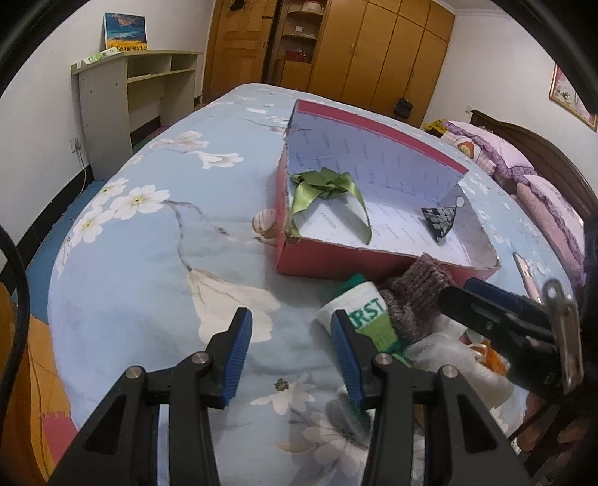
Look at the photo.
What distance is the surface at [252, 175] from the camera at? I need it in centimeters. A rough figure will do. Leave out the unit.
26
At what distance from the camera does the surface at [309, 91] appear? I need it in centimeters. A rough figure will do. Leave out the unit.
224
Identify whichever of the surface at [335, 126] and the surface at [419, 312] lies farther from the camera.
surface at [335, 126]
